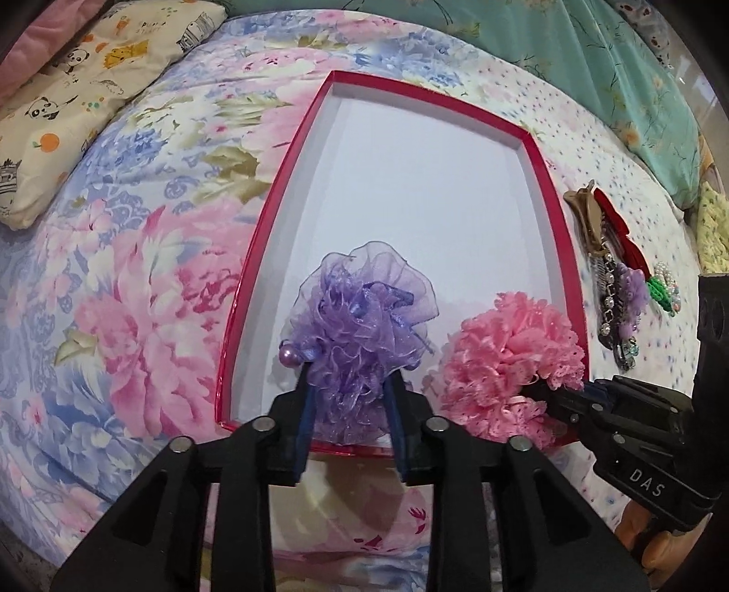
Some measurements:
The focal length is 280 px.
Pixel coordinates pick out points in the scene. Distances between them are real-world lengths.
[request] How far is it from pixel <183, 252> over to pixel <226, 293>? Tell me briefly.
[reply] Around 0.041 meters, point to point.
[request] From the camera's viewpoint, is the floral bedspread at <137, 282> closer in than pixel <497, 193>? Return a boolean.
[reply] True
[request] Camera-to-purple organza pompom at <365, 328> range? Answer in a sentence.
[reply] The camera is 0.097 meters from the purple organza pompom at <365, 328>.
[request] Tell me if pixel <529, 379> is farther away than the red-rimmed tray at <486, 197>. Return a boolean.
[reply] False
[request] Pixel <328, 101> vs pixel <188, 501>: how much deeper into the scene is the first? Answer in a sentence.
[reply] My estimate is 0.163 meters.
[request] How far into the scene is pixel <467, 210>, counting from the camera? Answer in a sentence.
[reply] Pixel <467, 210> sits about 0.190 meters away.
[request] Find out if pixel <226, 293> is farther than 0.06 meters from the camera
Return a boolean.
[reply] True
